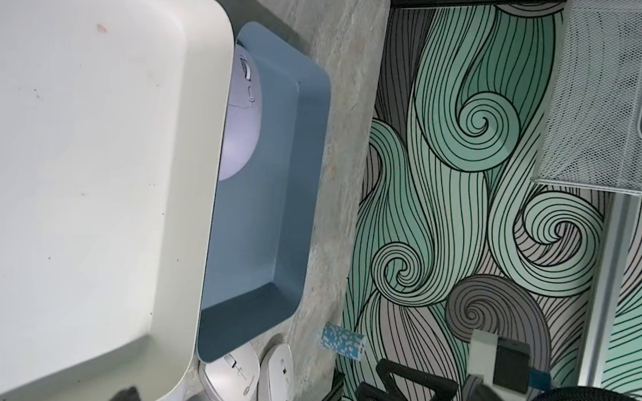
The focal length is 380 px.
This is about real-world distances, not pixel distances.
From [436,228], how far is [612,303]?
11.11 inches

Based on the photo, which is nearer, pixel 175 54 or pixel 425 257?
pixel 175 54

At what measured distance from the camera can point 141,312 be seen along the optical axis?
0.980 ft

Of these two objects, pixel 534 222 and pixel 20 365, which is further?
pixel 534 222

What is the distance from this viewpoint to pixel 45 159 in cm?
21.3

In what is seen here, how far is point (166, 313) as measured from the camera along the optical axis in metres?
0.306

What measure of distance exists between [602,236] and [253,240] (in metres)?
0.574

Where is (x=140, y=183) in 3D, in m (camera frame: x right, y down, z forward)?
(-0.133, -0.012, 0.275)

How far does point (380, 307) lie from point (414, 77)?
43.5cm

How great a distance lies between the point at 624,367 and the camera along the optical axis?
0.650 metres

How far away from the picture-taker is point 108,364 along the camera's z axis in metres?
0.278

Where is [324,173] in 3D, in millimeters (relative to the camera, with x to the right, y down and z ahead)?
(4, -38, 572)

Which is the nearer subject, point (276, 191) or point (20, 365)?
point (20, 365)

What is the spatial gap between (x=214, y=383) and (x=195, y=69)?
278 mm

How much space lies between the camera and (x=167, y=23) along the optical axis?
268 millimetres

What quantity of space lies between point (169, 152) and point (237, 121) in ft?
0.203

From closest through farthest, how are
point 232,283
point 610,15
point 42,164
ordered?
point 42,164
point 232,283
point 610,15

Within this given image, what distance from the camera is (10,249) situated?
0.206 m

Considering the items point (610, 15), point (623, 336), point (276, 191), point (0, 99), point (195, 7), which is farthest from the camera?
point (623, 336)

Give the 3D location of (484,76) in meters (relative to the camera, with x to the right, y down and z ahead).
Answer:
(0.296, -0.212, 0.706)

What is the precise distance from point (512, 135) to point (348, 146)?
0.301 m

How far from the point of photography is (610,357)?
0.655 meters

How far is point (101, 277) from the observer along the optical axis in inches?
10.28
